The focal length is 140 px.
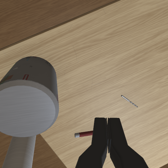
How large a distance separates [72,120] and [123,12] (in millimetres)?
235

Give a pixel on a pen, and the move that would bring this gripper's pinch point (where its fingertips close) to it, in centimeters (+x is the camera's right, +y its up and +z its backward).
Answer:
[83,134], offset (-1.8, -8.4, -21.3)

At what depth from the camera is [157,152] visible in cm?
42.7

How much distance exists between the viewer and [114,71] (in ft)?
0.91

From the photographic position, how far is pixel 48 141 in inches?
12.47

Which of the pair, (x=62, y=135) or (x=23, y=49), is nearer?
(x=23, y=49)

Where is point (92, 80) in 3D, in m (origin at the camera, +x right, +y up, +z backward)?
(0.017, 0.007, -0.277)

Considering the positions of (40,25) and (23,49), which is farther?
(40,25)

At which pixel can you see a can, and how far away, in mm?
(24,99), 146 mm

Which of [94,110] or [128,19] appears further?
[94,110]

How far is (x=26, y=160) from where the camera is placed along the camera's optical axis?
462 mm

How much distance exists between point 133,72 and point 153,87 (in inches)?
2.83

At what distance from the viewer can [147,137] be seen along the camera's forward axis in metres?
0.39

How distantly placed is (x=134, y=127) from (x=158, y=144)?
0.13 m

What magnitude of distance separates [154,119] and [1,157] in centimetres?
127.7

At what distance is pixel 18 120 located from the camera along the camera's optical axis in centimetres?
15.4

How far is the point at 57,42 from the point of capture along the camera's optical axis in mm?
235

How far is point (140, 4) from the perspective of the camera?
0.23 metres

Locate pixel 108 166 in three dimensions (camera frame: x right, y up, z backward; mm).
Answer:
(73, -241, -403)
